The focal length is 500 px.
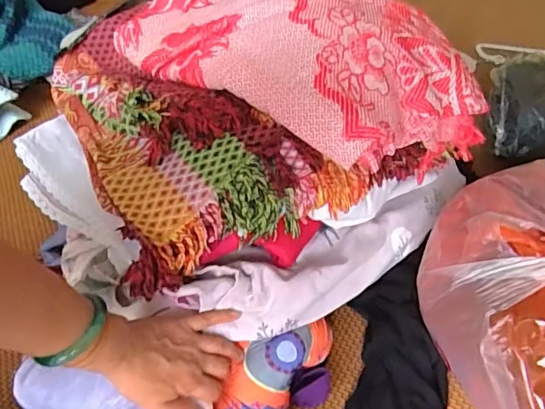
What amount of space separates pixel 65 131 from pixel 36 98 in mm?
656

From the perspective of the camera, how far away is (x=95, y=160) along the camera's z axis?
0.576m

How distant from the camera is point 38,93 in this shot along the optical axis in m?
1.204

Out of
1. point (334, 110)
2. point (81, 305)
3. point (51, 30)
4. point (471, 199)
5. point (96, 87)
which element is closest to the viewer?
point (81, 305)

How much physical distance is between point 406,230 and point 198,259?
274mm

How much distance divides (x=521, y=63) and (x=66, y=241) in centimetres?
80.3

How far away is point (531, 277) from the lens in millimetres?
452

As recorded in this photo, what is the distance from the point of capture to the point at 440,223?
58.2 centimetres

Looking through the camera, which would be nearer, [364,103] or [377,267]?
[364,103]

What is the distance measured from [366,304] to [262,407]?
0.183m

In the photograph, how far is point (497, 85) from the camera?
0.862 m

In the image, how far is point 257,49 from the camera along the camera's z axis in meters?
0.535

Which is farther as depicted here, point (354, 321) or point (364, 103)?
point (354, 321)

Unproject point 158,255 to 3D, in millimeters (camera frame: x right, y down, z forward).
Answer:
(-109, 48, 479)

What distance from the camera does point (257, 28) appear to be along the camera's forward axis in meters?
0.556

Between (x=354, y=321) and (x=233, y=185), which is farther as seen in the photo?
(x=354, y=321)

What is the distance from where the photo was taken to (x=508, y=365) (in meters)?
0.446

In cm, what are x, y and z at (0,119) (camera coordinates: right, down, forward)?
(-56.4, -17.6, 103.4)

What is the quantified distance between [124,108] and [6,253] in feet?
0.863

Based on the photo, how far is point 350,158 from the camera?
476 millimetres

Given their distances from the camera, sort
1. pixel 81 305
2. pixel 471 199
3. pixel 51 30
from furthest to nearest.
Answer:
pixel 51 30 > pixel 471 199 > pixel 81 305

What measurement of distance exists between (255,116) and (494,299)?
29.3cm

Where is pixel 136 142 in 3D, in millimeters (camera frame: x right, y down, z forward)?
(-156, -71, 572)
